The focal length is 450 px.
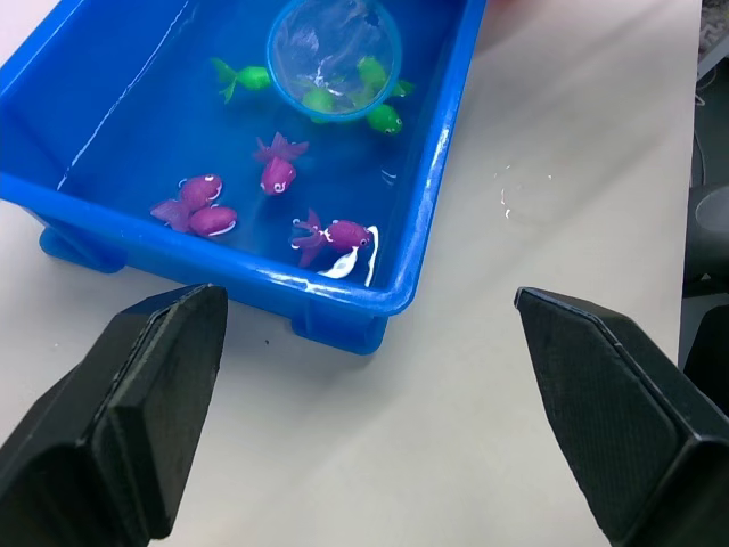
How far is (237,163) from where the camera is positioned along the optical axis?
0.773 ft

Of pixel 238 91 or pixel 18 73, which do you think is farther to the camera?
pixel 238 91

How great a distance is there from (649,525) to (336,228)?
174mm

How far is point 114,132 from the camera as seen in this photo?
23.1cm

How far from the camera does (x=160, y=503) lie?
6.4 cm

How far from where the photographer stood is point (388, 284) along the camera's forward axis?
0.162m

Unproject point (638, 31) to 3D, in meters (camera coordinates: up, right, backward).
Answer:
(0.195, 0.219, -0.349)

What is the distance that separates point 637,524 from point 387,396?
0.517 ft

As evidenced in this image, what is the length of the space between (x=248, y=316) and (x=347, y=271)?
0.174ft

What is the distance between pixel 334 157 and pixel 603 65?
0.236m

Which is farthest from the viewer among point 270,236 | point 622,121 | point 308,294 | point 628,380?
point 622,121

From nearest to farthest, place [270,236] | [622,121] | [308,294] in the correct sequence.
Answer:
[308,294]
[270,236]
[622,121]

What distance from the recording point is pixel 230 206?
22.6 cm

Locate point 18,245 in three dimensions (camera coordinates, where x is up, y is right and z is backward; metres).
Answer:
(0.015, -0.173, -0.221)

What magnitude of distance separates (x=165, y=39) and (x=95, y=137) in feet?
0.240

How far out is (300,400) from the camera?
0.212 meters

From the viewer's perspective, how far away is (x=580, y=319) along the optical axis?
0.075m

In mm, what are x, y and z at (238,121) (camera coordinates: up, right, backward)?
(85, -69, -245)

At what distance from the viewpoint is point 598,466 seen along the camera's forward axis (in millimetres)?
69

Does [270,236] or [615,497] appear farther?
[270,236]

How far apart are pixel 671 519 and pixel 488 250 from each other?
0.663 feet

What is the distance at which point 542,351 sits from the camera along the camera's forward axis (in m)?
0.088

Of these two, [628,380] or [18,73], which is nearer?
[628,380]
